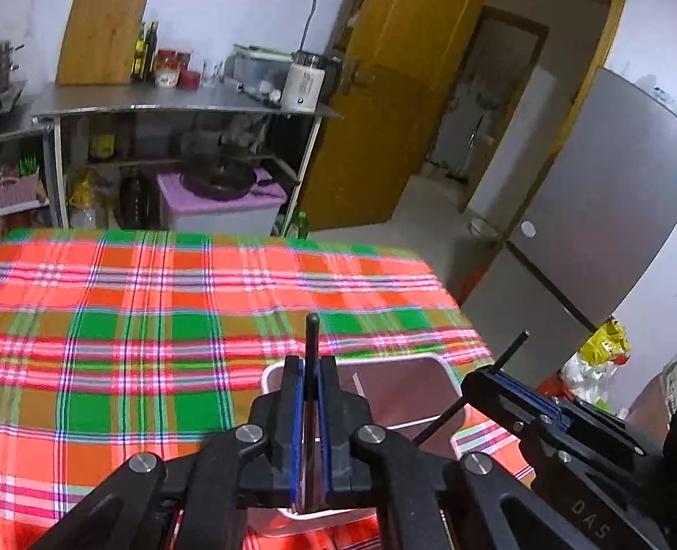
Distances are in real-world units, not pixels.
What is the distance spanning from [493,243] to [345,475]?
293.9cm

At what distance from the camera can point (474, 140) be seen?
3.584 meters

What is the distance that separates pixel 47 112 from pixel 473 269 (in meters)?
2.469

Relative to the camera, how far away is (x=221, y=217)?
130.6 cm

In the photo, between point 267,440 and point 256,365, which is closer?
point 267,440

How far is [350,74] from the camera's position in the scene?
133.9 centimetres

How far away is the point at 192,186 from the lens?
1.286 meters

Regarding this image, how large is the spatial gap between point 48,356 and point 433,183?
3.589 m

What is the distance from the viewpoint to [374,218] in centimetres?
223.4

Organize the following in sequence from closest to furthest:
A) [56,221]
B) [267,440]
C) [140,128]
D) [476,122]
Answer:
1. [267,440]
2. [56,221]
3. [140,128]
4. [476,122]

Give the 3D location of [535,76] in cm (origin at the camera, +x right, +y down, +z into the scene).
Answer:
(169.2, -165.2, 218.9)

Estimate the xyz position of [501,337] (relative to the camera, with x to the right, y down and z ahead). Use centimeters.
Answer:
(64.3, 24.1, 122.7)

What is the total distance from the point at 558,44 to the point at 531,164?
3.668 feet

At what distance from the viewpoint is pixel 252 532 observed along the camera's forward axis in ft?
0.742

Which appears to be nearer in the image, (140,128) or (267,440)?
(267,440)

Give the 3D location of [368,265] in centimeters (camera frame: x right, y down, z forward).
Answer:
(5.1, -1.6, 59.1)

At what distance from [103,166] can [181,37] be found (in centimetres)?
64.5

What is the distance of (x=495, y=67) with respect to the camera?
107.70 inches

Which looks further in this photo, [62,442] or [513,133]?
[513,133]

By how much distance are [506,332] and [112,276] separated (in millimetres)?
1278

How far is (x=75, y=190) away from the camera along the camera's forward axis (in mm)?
1099

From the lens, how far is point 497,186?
9.138 feet

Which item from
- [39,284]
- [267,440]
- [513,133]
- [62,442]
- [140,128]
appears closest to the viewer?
[267,440]
